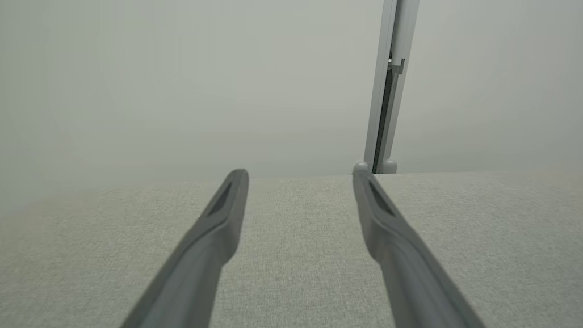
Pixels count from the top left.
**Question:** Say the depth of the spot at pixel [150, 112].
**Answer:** 64.8cm

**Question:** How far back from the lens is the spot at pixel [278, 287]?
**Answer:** 23.2cm

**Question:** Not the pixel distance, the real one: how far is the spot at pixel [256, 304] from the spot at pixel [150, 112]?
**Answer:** 57.0cm

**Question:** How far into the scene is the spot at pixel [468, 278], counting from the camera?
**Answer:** 22.9cm

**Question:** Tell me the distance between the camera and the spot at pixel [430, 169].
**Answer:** 77.2cm

